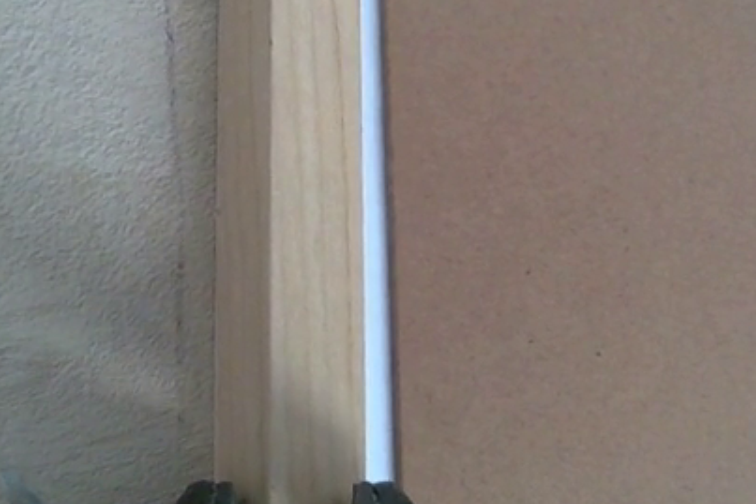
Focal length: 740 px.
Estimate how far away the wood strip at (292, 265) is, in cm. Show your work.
Actual size ≈ 2.0 cm
Edge pixels: (216, 265), (361, 265)
Apparent size = 361 - 216 = 145 px
Depth = focal length × actual size / apparent size = 740 × 2.0 / 145 = 10.2 cm
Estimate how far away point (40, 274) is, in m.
0.092
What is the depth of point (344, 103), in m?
0.099
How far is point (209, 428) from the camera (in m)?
0.102
